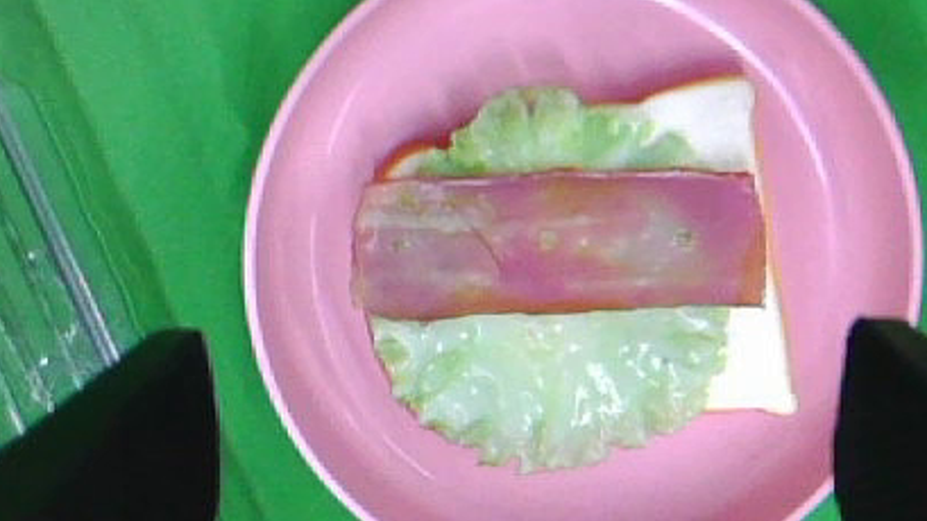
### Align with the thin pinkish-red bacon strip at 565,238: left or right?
right

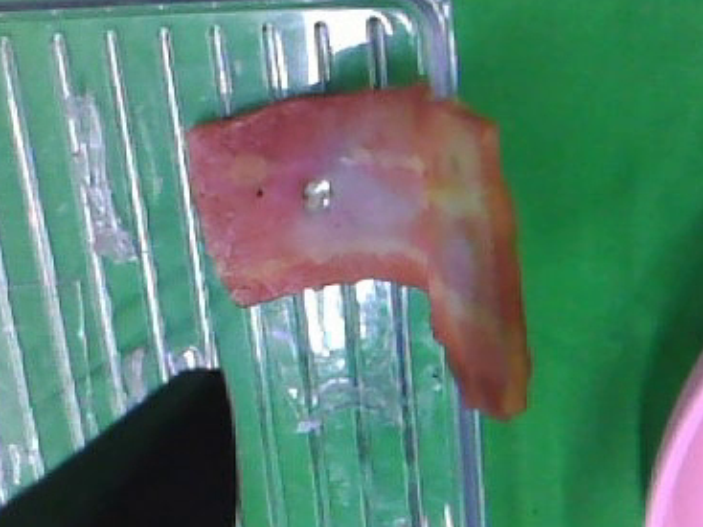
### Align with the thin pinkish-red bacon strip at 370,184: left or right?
left

